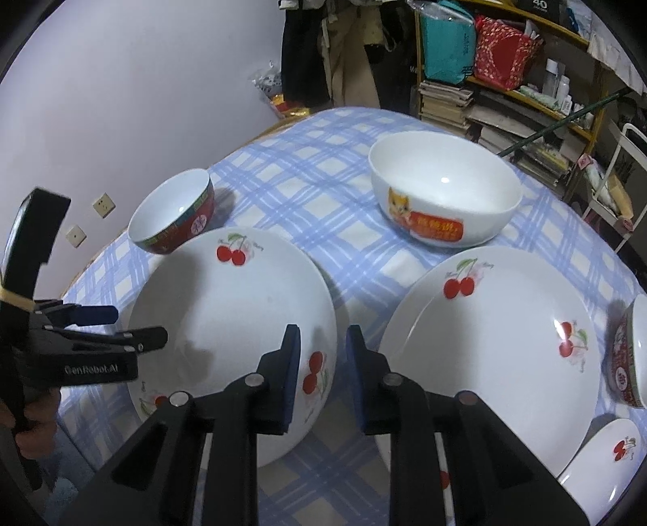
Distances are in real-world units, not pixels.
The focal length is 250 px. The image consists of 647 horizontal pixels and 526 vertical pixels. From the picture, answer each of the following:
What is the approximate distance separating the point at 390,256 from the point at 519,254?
107mm

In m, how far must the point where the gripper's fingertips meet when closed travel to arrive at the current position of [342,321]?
0.046

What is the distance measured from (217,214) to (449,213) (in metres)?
0.237

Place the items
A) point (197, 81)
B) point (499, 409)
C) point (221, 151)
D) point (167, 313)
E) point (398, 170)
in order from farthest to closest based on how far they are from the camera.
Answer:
point (221, 151)
point (197, 81)
point (398, 170)
point (167, 313)
point (499, 409)

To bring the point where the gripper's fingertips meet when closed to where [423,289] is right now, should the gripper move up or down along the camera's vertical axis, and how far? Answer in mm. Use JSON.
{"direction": "up", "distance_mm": 23}

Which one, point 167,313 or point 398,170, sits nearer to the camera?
point 167,313

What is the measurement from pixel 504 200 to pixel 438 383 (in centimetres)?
15.6

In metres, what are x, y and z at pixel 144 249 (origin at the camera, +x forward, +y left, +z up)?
(0.203, 0.179, 0.019)

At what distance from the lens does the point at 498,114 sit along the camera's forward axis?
1.963 feet

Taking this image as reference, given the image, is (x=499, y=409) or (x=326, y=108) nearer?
(x=499, y=409)

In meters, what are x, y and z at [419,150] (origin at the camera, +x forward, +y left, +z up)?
(0.214, -0.096, 0.117)

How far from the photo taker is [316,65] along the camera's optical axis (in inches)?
27.85

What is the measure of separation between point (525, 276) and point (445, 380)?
0.104 meters

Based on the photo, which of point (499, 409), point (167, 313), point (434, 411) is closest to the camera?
point (434, 411)

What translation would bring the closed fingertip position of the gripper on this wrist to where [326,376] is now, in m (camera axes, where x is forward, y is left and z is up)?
(0.002, -0.001, -0.024)

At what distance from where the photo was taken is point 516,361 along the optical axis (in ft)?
0.434

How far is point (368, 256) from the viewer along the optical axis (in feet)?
0.651

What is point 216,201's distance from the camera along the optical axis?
282mm

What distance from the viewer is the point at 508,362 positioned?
5.26 inches

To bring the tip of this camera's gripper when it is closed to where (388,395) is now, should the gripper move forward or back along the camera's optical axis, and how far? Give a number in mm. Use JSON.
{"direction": "back", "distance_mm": 59}

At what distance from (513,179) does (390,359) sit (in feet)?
0.591

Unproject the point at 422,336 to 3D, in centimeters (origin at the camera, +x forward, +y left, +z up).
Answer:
(15.1, -6.6, -4.5)

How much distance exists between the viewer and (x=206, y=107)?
80.5cm

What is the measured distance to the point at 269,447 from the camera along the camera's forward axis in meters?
0.119

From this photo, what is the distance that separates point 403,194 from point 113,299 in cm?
32.1

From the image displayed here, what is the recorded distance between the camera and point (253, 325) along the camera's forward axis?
18.2 cm

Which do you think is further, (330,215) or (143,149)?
(143,149)
